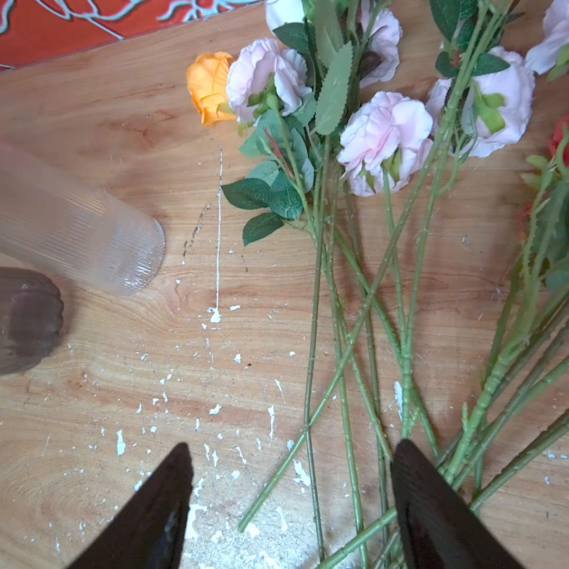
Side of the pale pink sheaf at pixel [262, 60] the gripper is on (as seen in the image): right
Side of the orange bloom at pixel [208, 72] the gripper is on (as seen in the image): right
